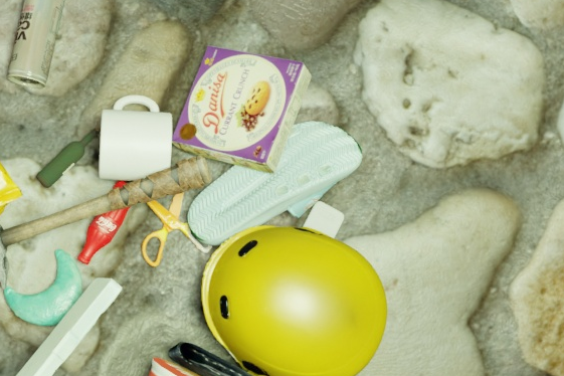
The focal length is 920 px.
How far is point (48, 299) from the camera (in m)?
1.20
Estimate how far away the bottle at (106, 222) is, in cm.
122.0
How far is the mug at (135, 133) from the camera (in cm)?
121.2
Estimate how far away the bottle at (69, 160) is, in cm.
123.1
